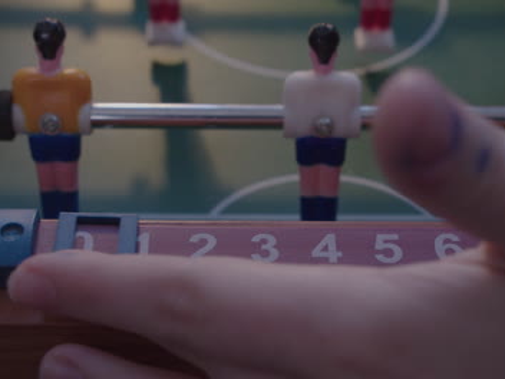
Of the blue slider bead at [98, 220] and point [227, 114], which one is farther from the camera?
It's point [227, 114].
Which is closer: the foosball player figure at [49, 118], point [353, 284]?
It looks like point [353, 284] is nearer.
Depth estimate for point [200, 200], please. Report lengths in mm.
About 457 millimetres from the camera.
From the foosball player figure at [49, 118], how far is the blue slider bead at [98, 220], in mm?
Just about 85 millimetres.
depth of point [489, 203]
Report lengths in mm.
186 millimetres or so.
